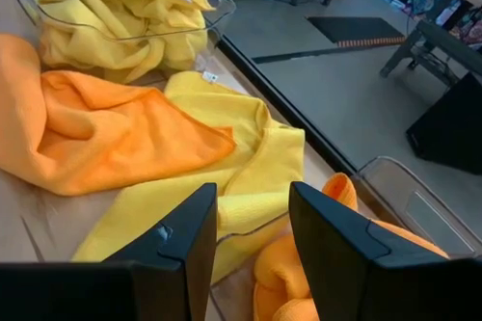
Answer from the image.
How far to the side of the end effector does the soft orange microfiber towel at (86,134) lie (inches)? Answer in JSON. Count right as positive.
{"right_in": -5.9}
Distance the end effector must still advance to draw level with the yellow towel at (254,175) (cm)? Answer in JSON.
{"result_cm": 22.3}
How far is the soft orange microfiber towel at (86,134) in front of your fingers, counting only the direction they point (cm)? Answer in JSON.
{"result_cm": 18.7}
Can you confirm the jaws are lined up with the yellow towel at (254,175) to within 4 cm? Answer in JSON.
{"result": false}
